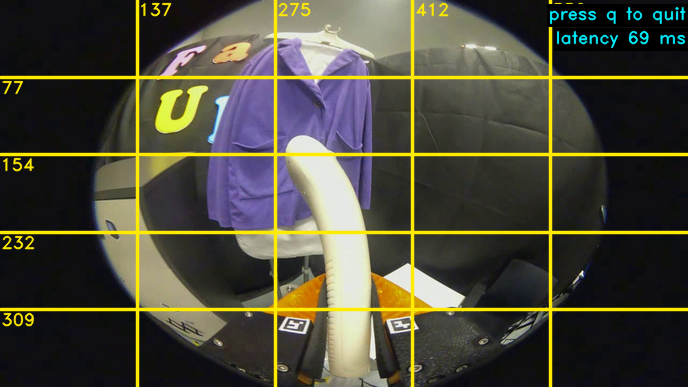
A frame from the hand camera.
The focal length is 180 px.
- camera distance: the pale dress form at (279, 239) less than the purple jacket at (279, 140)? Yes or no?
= No
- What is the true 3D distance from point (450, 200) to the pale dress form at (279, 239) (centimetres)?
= 62.9
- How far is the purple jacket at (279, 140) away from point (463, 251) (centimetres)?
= 76.6
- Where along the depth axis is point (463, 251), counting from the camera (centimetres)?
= 58.3
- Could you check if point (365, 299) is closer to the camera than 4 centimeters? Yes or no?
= No
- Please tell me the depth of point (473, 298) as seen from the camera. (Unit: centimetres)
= 42.3
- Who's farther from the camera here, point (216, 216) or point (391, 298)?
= point (216, 216)
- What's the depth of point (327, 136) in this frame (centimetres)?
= 38.1
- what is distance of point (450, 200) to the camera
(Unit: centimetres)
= 62.7
